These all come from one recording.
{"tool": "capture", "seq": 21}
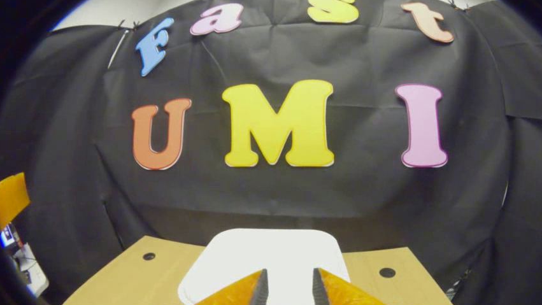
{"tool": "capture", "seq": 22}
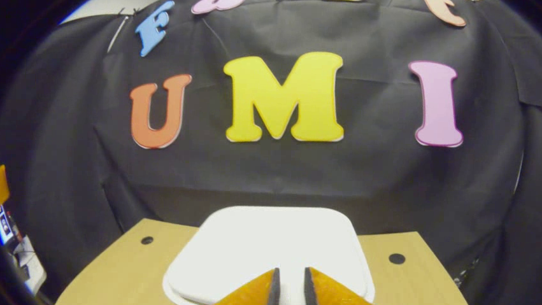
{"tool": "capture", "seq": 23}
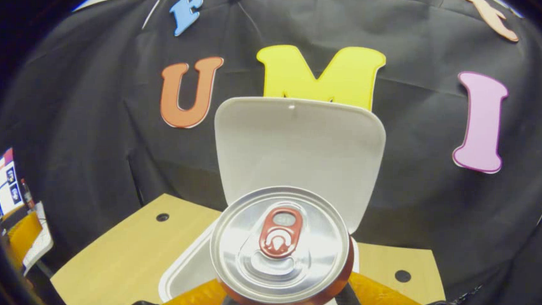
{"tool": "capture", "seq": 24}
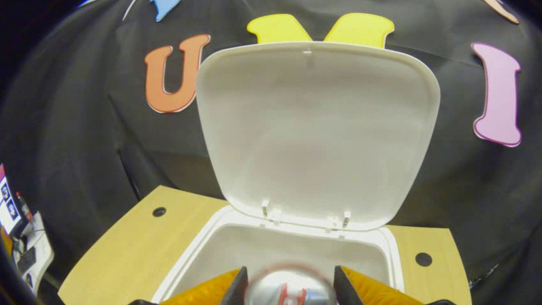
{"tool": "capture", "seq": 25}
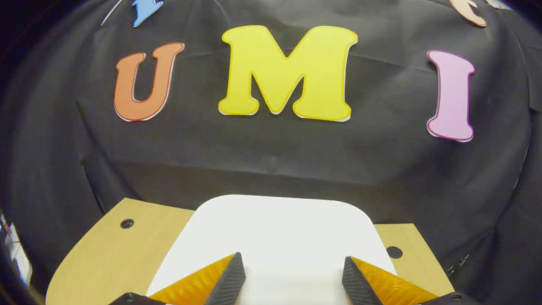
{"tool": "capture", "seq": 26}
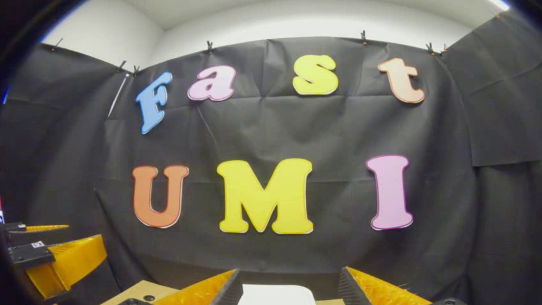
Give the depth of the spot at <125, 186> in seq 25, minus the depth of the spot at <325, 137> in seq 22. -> 134 millimetres
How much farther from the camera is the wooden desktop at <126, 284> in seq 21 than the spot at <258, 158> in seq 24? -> 220 millimetres
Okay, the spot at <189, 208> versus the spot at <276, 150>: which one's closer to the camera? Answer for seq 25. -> The spot at <276, 150>
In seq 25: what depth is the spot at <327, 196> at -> Approximately 542 millimetres
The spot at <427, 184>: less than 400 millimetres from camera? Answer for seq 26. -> No
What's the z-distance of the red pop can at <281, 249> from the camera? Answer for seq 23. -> Approximately 84 millimetres
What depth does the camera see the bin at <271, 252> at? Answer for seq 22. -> Approximately 179 millimetres
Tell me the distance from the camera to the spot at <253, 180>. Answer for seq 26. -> Approximately 695 millimetres
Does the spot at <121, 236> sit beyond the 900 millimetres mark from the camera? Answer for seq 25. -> No
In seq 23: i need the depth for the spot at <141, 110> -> Approximately 733 millimetres
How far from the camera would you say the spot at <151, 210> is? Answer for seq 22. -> Approximately 733 millimetres
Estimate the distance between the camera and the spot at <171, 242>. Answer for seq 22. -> Approximately 575 millimetres
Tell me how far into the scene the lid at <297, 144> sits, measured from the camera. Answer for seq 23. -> Approximately 210 millimetres
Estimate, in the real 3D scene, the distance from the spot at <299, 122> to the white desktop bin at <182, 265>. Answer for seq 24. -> Approximately 162 millimetres
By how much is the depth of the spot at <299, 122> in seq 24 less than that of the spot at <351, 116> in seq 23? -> 29 millimetres
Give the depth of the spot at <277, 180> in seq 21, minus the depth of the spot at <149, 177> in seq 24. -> -193 millimetres
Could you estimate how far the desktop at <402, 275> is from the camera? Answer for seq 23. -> Approximately 374 millimetres
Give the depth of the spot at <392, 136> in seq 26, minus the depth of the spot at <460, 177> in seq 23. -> 290 millimetres
